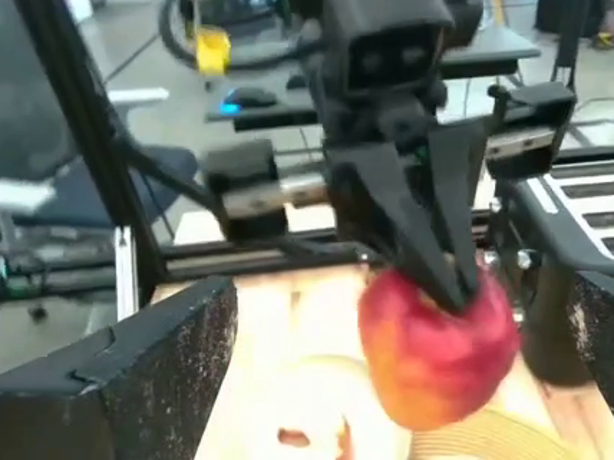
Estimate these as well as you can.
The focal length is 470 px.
The apple right of the gripper?
[A] Yes
[B] No
Answer: A
Give me the range from the camera to the apple.
[A] 18.8 centimetres
[B] 8.8 centimetres
[C] 40.2 centimetres
Answer: A
Vertical misalignment, gripper frame, to the apple: how much and which way?
[A] up by 6.1 centimetres
[B] down by 6.1 centimetres
Answer: B
